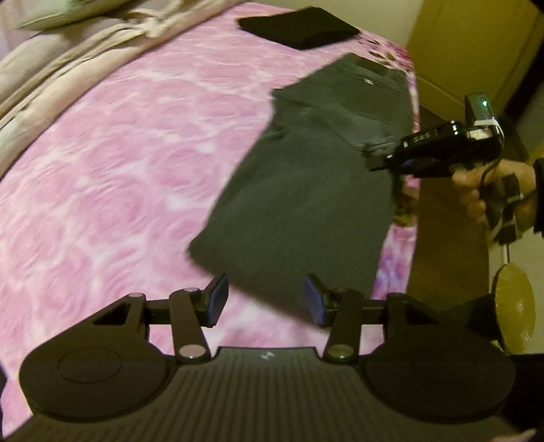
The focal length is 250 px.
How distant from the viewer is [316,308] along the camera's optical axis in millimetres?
110

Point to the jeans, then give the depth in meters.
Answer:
(316, 190), 0.338 meters

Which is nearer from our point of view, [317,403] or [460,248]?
[317,403]

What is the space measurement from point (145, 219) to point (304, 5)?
1.887 metres

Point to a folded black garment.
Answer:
[299,29]

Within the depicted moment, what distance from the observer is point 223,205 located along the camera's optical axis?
32.1 cm

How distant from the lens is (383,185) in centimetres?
35.2

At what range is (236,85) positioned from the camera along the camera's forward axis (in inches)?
18.53

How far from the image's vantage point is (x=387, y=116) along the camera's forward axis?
413 millimetres

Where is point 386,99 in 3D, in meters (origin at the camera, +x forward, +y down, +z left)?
(0.434, -0.248, -0.241)

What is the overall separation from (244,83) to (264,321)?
1.496 ft

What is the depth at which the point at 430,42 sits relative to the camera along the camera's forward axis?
1.150 m

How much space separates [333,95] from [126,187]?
39.6cm

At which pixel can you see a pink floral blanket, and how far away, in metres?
(119, 163), 0.347 metres

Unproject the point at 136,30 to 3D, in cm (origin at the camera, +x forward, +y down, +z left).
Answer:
(47.4, -52.0, 36.1)

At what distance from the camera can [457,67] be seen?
1.178m

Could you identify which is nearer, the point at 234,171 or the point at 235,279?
the point at 235,279

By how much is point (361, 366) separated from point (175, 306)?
0.070 metres

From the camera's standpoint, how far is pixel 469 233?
43.36 inches

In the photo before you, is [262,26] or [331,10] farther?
[331,10]
